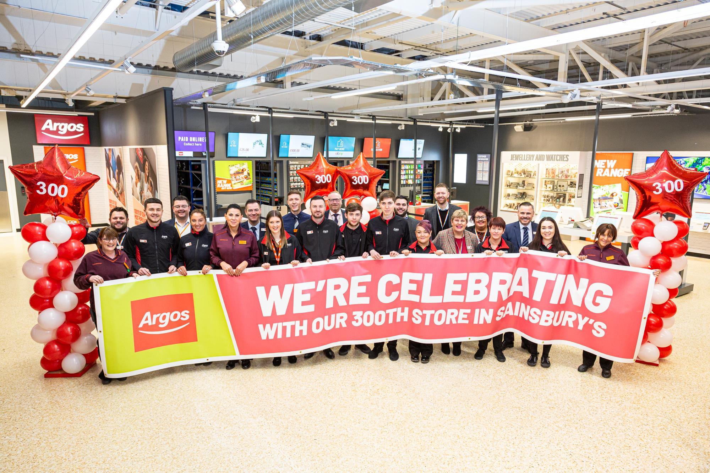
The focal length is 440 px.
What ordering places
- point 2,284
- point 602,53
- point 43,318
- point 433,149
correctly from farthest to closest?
point 433,149
point 602,53
point 2,284
point 43,318

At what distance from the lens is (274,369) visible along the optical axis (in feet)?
15.0

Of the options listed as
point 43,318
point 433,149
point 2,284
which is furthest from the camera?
point 433,149

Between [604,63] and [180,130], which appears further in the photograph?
[180,130]

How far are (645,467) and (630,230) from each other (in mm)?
7863

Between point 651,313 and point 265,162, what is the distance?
35.8 feet

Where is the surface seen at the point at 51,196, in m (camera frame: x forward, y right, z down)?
(4.60, -3.21, -0.42)

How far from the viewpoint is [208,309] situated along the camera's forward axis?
14.0 ft

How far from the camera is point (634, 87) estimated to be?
9406mm

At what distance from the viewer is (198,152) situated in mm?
11352

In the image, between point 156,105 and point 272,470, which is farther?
point 156,105

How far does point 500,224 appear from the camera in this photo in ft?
15.0

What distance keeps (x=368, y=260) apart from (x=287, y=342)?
3.88 ft

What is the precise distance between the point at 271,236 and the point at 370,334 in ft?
4.83

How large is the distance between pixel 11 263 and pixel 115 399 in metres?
7.40

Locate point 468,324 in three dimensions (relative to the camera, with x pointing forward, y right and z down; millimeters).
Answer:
(4660, 1215, 939)

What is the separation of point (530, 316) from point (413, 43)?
8.03 metres

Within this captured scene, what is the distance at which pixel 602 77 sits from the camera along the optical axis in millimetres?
11078

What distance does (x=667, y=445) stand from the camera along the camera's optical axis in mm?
3426

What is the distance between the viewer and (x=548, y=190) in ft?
44.2

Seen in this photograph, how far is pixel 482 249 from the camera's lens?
4703mm

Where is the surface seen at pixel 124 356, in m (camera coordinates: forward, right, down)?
(4.12, -2.18, 1.14)

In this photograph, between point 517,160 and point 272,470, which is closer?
point 272,470
